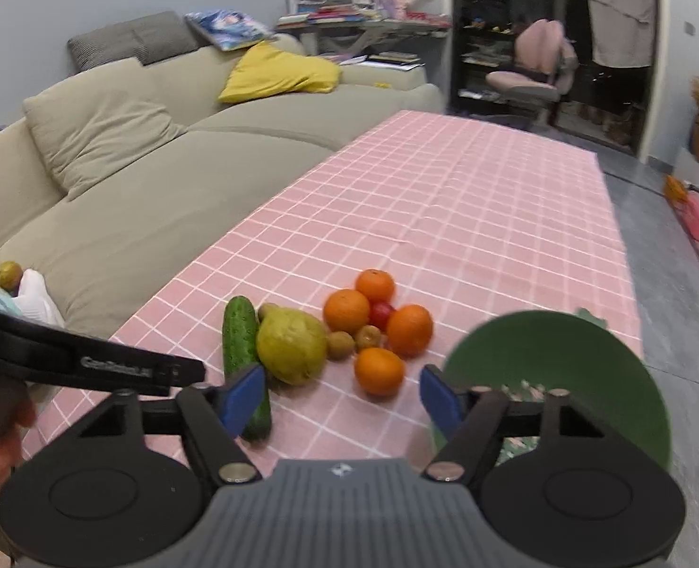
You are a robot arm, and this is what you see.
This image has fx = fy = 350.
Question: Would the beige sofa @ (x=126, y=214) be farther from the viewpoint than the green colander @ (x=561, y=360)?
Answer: Yes

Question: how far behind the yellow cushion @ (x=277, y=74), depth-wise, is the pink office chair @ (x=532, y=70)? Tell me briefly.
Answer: The pink office chair @ (x=532, y=70) sits 61.0 centimeters further back.

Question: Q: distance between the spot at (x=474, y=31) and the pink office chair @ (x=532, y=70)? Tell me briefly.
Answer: ~55.3 centimeters

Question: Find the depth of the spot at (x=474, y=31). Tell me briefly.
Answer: 196.5 centimeters, roughly.

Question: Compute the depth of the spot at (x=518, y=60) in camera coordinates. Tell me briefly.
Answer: 188.5 centimeters, roughly.

